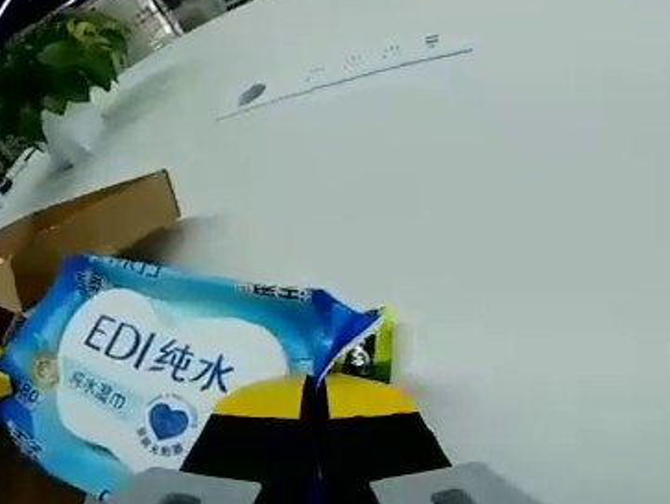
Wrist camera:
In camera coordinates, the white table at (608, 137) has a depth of 18.2 cm.
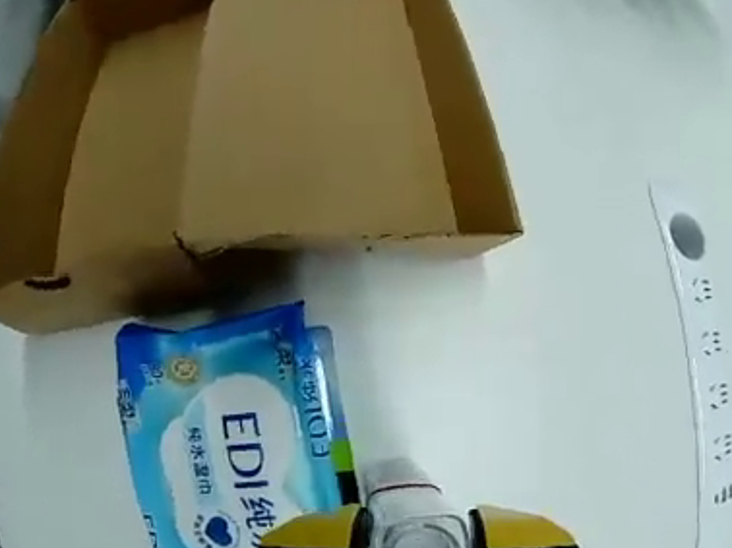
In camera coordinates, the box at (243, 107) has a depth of 18.1 cm.
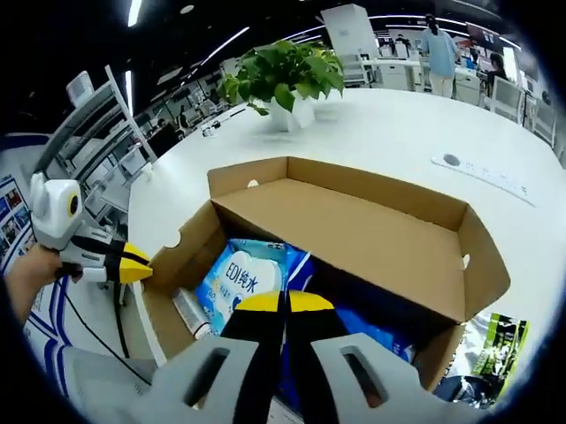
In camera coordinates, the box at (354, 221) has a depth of 18.4 cm.
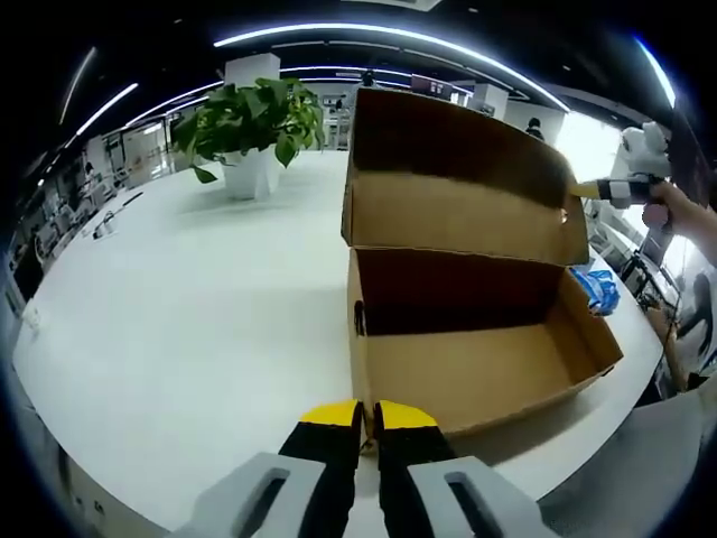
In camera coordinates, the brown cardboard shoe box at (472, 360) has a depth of 22.2 cm.
